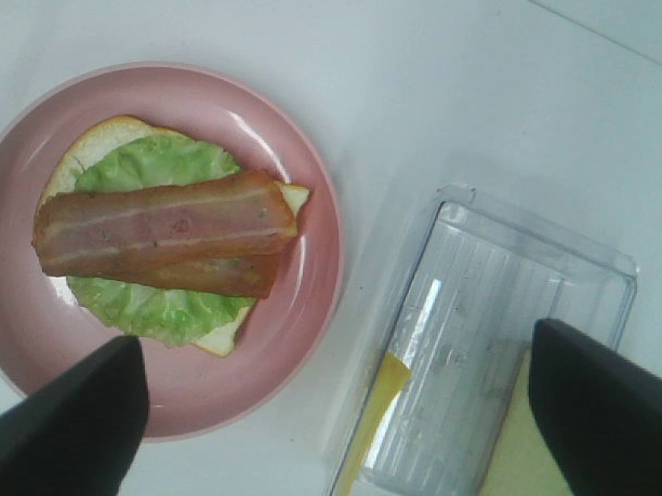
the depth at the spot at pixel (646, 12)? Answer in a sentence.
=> I'd estimate 37.4 centimeters.
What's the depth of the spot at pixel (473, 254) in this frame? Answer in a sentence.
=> It's roughly 35.7 centimeters from the lens.
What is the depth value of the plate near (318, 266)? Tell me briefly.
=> 32.7 centimeters, roughly.
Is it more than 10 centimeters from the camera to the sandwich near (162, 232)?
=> yes
